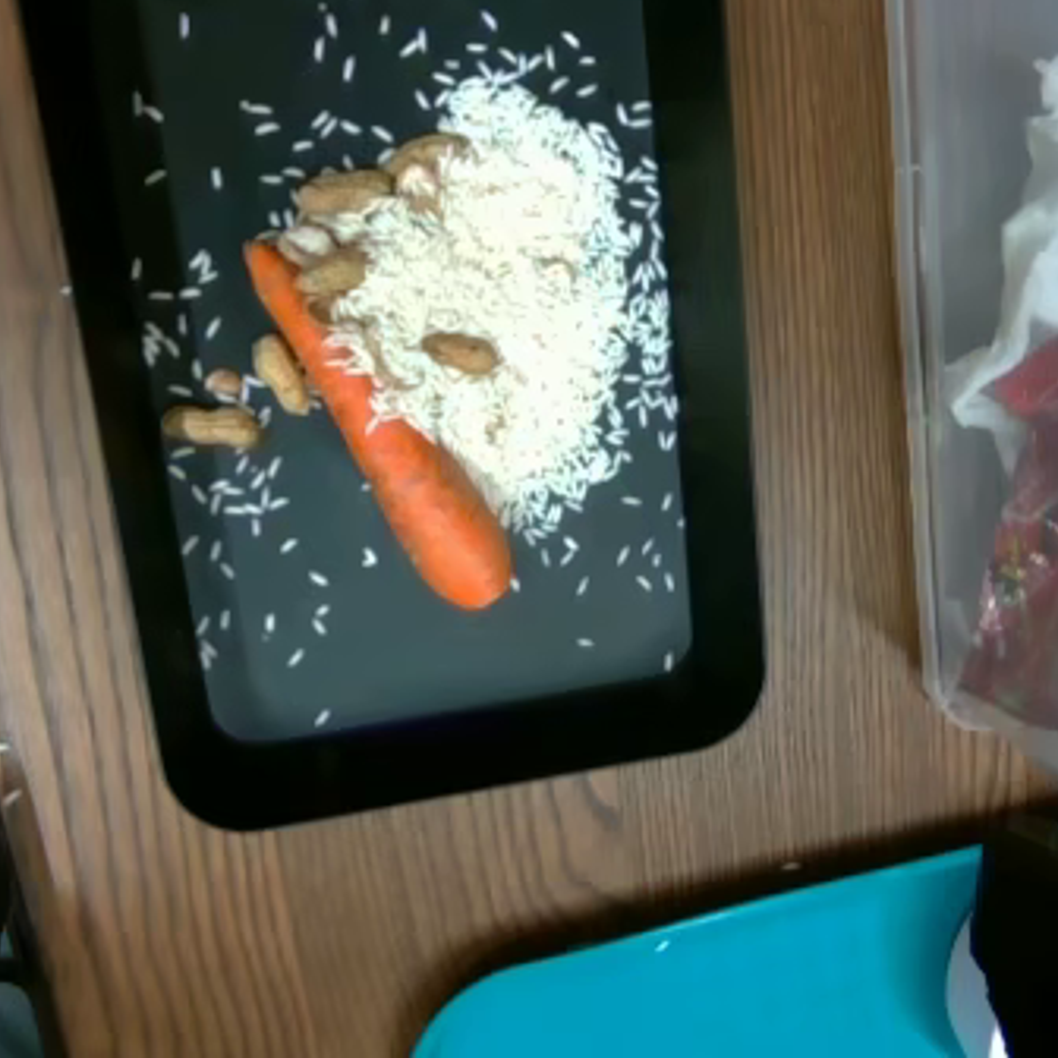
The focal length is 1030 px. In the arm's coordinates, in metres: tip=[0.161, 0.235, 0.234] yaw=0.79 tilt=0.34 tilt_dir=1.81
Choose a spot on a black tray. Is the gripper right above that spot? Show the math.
Black tray: at (432, 700)
Going straight down, the gripper lands at: (357, 479)
Error right in the image ~ 0.025 m
Error up in the image ~ -0.076 m
Image right, in the arm's axes = (cos(yaw), sin(yaw)) = (cos(0.79), sin(0.79)) = (0.704, 0.710)
Image up, in the arm's axes = (-sin(yaw), cos(yaw)) = (-0.710, 0.704)
Move = error right * image right + error up * image up = 0.025 * (0.704, 0.710) + (-0.076) * (-0.710, 0.704) = (0.072, -0.036) m
Goal = tip + move = (0.161, 0.235) + (0.072, -0.036) = (0.233, 0.199) m
Distance to move = sqrt(0.072**2 + (-0.036)**2) = 0.080 m
Lined up (within 0.02 m)? 0.080 >= 0.02, so no
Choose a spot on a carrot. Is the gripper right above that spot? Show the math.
Carrot: at (445, 527)
Going straight down, the gripper lands at: (357, 479)
Error right in the image ~ 0.026 m
Error up in the image ~ -0.012 m
Image right, in the arm's axes = (cos(yaw), sin(yaw)) = (cos(0.79), sin(0.79)) = (0.704, 0.710)
Image up, in the arm's axes = (-sin(yaw), cos(yaw)) = (-0.710, 0.704)
Move = error right * image right + error up * image up = 0.026 * (0.704, 0.710) + (-0.012) * (-0.710, 0.704) = (0.027, 0.010) m
Goal = tip + move = (0.161, 0.235) + (0.027, 0.010) = (0.188, 0.245) m
Distance to move = sqrt(0.027**2 + 0.010**2) = 0.029 m
Lined up (within 0.02 m)? 0.029 >= 0.02, so no
